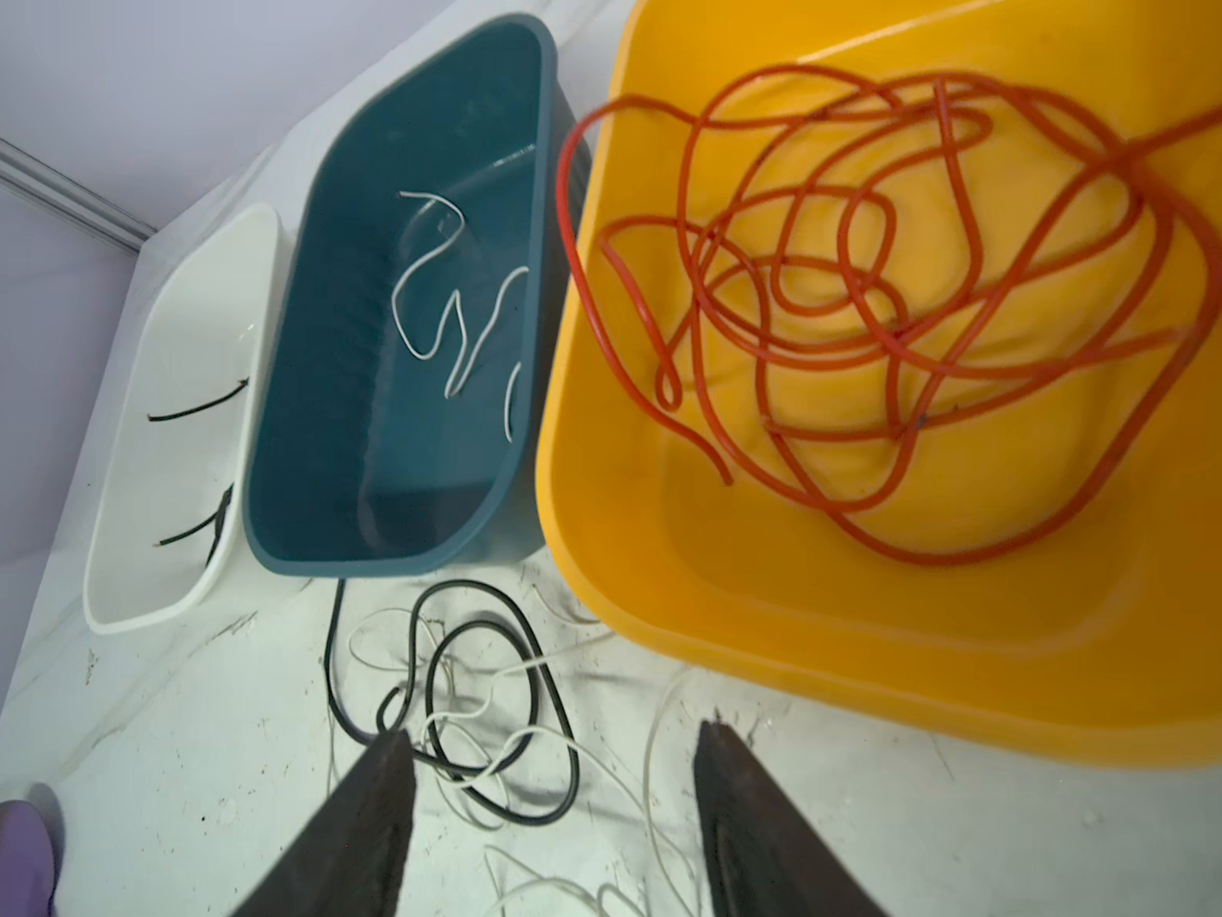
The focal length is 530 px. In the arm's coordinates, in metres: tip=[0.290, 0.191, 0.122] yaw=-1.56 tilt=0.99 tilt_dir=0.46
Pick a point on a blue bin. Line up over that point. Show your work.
Blue bin: pixel (388, 482)
Going straight down, the gripper lands at: (716, 716)
Gap right in the image ≈ -0.164 m
Gap up in the image ≈ 0.107 m
Image right, in the arm's axes = (cos(yaw), sin(yaw)) = (cos(-1.56), sin(-1.56)) = (0.011, -1.000)
Image up, in the arm's axes = (-sin(yaw), cos(yaw)) = (1.000, 0.011)
Move = gap right · image right + gap up · image up = -0.164 · (0.011, -1.000) + 0.107 · (1.000, 0.011) = (0.105, 0.165) m
New position = tip + move = (0.290, 0.191) + (0.105, 0.165) = (0.395, 0.356) m
Length of the move = √(0.105² + 0.165²) = 0.196 m
Already lined up (within 0.02 m)? 0.196 ≥ 0.02, so no
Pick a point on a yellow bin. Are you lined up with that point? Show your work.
Yellow bin: pixel (1115, 645)
Going straight down, the gripper lands at: (716, 716)
Gap right in the image ≈ 0.099 m
Gap up in the image ≈ 0.017 m
Image right, in the arm's axes = (cos(yaw), sin(yaw)) = (cos(-1.56), sin(-1.56)) = (0.011, -1.000)
Image up, in the arm's axes = (-sin(yaw), cos(yaw)) = (1.000, 0.011)
Move = gap right · image right + gap up · image up = 0.099 · (0.011, -1.000) + 0.017 · (1.000, 0.011) = (0.018, -0.099) m
New position = tip + move = (0.290, 0.191) + (0.018, -0.099) = (0.308, 0.092) m
Length of the move = √(0.018² + (-0.099)²) = 0.101 m
Lined up (within 0.02 m)? 0.101 ≥ 0.02, so no
